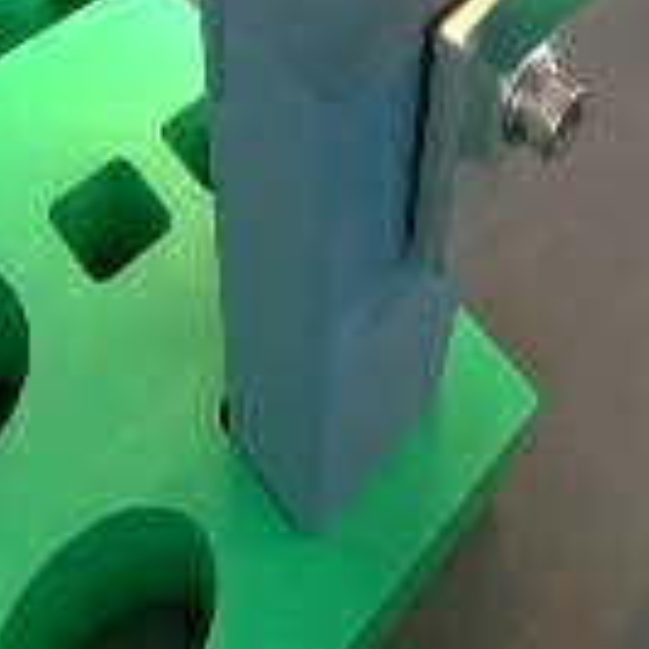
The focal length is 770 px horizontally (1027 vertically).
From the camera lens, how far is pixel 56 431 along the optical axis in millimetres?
189

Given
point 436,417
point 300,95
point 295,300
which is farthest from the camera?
point 436,417

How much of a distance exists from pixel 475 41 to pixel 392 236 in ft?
0.11

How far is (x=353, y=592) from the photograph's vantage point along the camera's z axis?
180 millimetres

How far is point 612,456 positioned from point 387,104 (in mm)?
178

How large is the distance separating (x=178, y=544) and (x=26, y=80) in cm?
12.2

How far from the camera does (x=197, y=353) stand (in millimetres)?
202

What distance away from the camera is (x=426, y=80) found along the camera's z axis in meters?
0.12

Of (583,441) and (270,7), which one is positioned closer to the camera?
(270,7)

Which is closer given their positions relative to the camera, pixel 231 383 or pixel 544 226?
pixel 231 383

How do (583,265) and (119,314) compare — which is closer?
(119,314)

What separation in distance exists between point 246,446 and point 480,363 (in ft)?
0.22

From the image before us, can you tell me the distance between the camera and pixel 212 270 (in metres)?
0.21

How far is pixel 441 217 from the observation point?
4.97 inches

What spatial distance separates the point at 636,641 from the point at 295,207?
0.561 feet

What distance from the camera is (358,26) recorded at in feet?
0.38

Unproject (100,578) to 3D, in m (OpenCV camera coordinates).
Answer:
(-0.058, 0.049, 0.198)

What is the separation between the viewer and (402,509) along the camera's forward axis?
0.622ft

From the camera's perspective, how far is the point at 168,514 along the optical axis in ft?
0.61

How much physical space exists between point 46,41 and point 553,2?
7.52 inches

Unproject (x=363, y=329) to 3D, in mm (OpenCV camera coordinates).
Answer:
(7, 1, 146)

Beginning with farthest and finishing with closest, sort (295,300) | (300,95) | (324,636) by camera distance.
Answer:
1. (324,636)
2. (295,300)
3. (300,95)

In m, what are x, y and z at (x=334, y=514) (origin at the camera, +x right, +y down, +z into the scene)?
(0.002, 0.034, 0.184)
